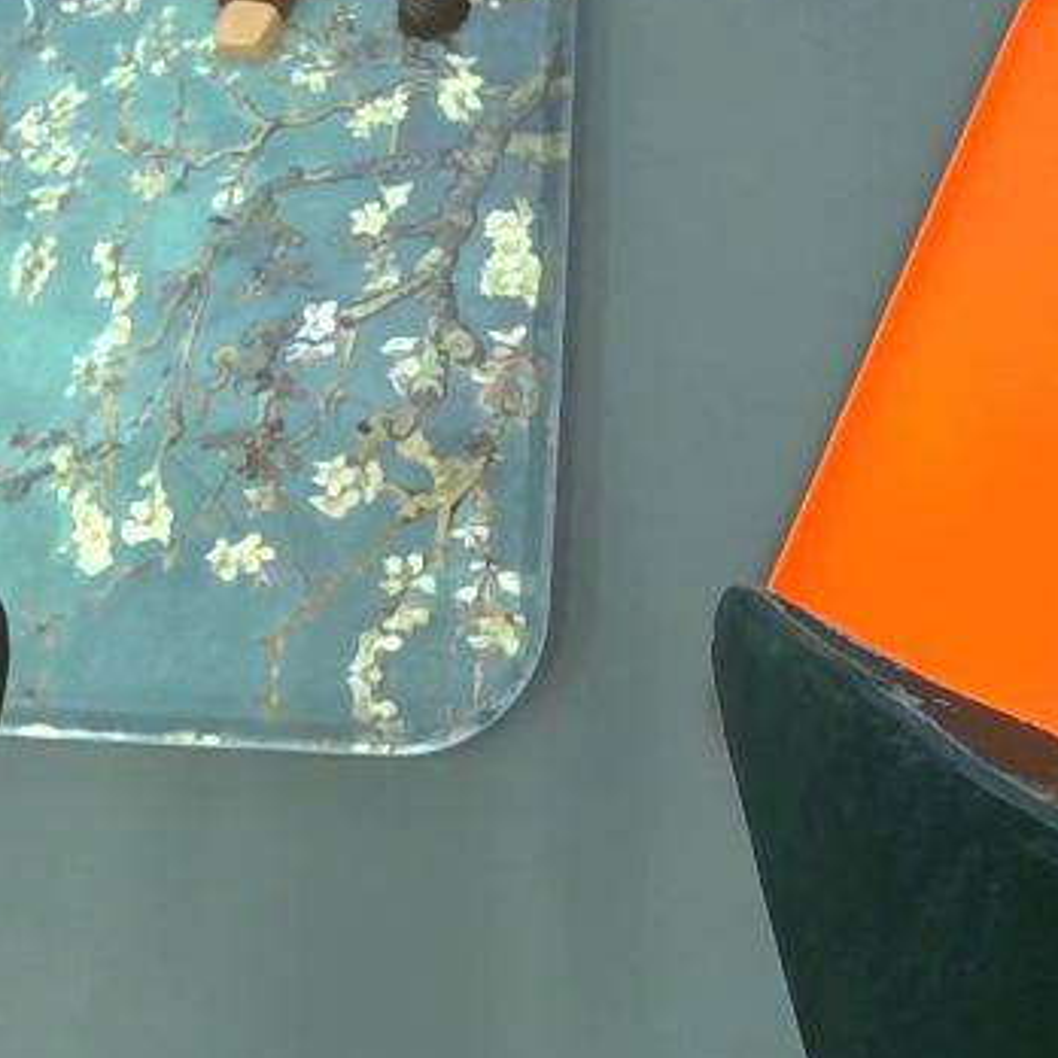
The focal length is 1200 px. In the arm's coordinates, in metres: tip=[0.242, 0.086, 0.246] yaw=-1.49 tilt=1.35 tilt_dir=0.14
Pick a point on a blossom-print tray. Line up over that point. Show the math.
Blossom-print tray: pixel (186, 357)
Going straight down, the gripper lands at: (571, 868)
Offset right in the image ≈ -0.132 m
Offset up in the image ≈ 0.188 m
Image right, in the arm's axes = (cos(yaw), sin(yaw)) = (cos(-1.49), sin(-1.49)) = (0.081, -0.997)
Image up, in the arm's axes = (-sin(yaw), cos(yaw)) = (0.997, 0.081)
Move = offset right * image right + offset up * image up = -0.132 * (0.081, -0.997) + 0.188 * (0.997, 0.081) = (0.177, 0.147) m
Goal = tip + move = (0.242, 0.086) + (0.177, 0.147) = (0.419, 0.233) m
Distance to move = sqrt(0.177^2 + 0.147^2) = 0.230 m
Lined up to begin with (within 0.02 m)? 0.230 >= 0.02, so no
